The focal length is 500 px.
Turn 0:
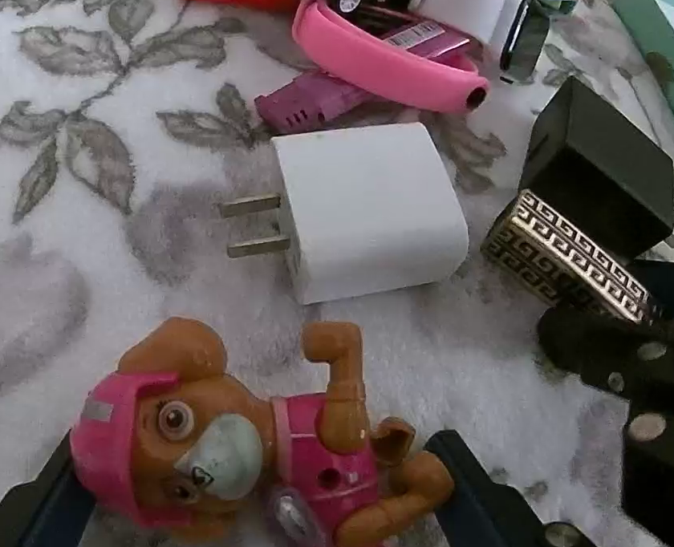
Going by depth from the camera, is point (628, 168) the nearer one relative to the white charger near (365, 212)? no
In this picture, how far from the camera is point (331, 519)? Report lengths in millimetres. about 91 millimetres
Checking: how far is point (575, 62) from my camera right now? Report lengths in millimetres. about 199 millimetres
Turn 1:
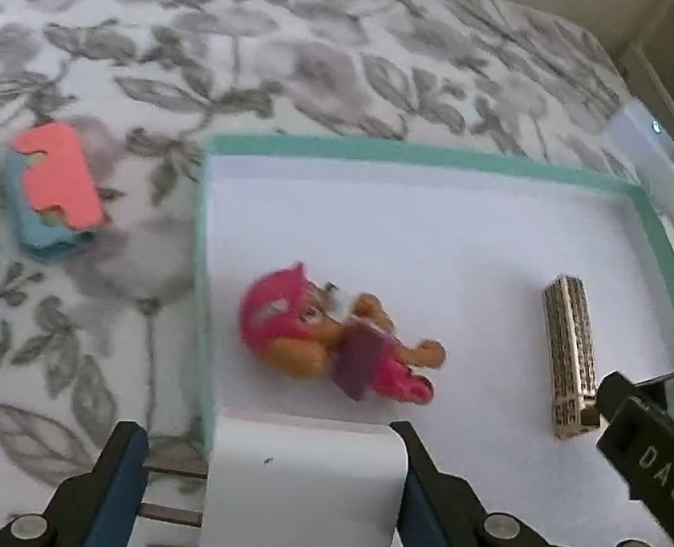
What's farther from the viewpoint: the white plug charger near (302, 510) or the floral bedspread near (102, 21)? the floral bedspread
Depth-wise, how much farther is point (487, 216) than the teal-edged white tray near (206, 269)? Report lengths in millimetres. about 69 millimetres
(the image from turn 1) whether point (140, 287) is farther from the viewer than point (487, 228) no
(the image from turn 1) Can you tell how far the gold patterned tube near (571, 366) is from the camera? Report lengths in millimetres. about 220 millimetres
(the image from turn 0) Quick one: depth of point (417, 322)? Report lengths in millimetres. about 135 millimetres
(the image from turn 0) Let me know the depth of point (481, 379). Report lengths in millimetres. about 131 millimetres
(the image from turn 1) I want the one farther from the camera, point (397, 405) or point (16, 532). point (397, 405)
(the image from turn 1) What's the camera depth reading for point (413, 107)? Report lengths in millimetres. about 305 millimetres
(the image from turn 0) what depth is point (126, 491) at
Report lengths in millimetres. about 77 millimetres
